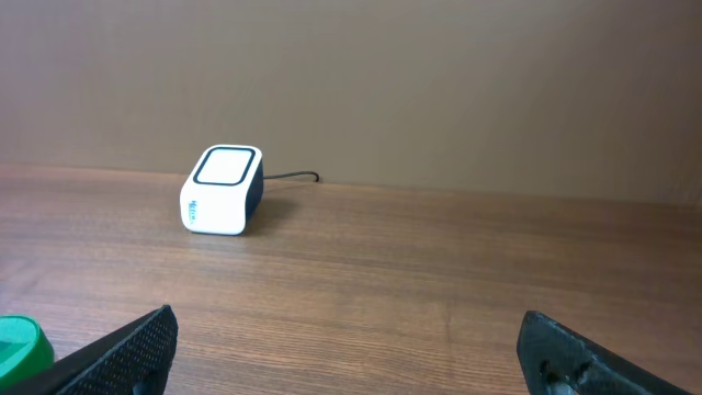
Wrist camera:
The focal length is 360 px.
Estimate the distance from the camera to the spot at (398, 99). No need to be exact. about 57 centimeters
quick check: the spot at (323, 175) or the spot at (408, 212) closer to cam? the spot at (408, 212)
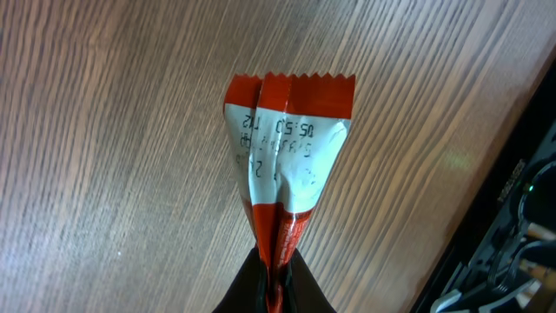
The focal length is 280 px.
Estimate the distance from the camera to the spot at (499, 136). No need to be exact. about 28 centimeters
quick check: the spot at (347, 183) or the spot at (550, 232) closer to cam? the spot at (347, 183)
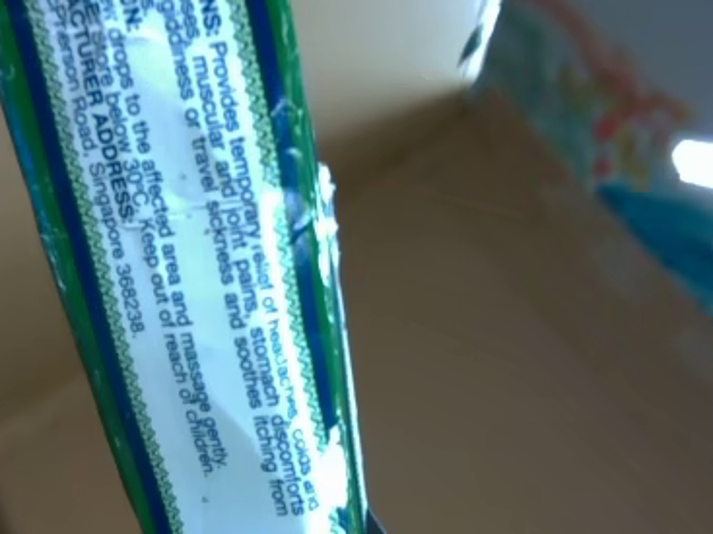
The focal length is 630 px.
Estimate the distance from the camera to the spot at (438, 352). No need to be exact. about 72 centimeters
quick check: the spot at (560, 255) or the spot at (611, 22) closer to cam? the spot at (560, 255)
